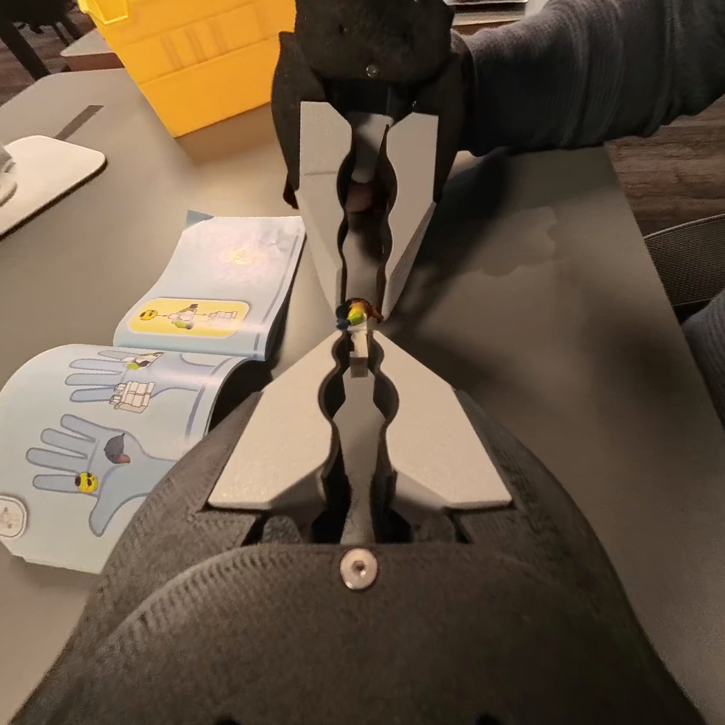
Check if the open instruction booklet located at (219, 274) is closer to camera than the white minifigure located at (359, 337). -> No.
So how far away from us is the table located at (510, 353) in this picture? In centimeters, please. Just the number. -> 18
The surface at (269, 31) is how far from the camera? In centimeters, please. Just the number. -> 31
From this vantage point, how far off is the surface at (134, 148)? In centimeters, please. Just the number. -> 34
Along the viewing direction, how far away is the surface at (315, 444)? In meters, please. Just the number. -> 0.08
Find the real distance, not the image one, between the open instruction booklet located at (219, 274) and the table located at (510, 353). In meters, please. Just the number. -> 0.21
